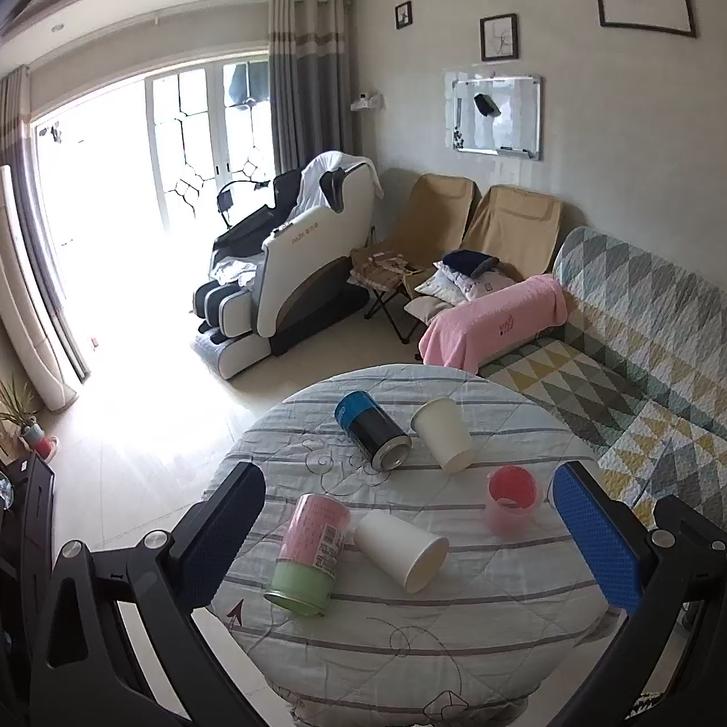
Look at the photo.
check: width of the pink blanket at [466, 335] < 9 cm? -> No.
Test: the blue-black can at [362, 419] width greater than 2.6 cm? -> Yes.
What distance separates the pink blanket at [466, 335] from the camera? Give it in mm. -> Approximately 1063 mm.
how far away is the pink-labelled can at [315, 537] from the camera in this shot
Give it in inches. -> Approximately 12.9 in.
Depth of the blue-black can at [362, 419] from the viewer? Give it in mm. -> Approximately 473 mm.
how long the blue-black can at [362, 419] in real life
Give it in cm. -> Approximately 12.4 cm.
